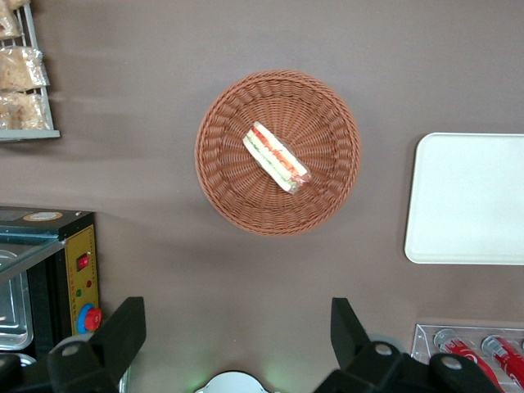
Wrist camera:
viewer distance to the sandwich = 21 in
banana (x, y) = Can't see any banana
